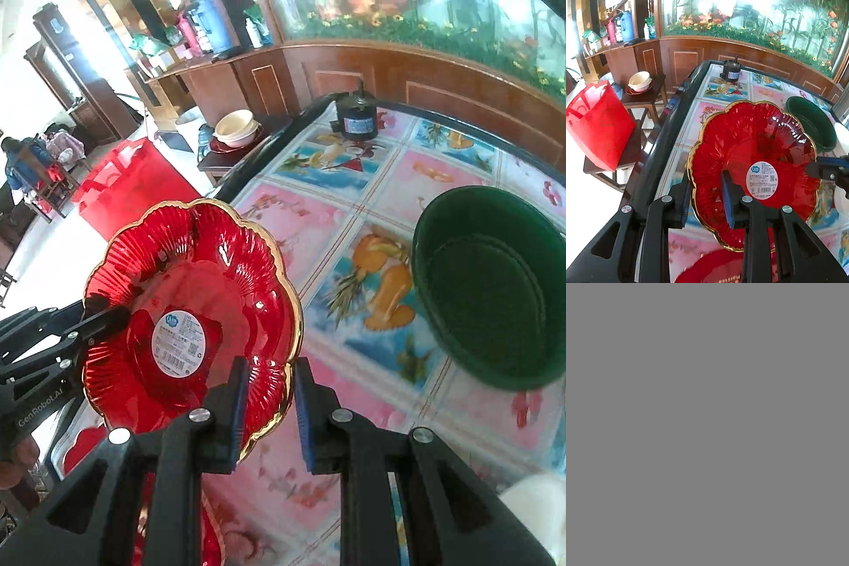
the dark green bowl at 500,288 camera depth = 19.3 centimetres
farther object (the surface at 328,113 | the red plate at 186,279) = the surface at 328,113
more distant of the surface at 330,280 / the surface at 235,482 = the surface at 330,280
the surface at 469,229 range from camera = 20.6 centimetres
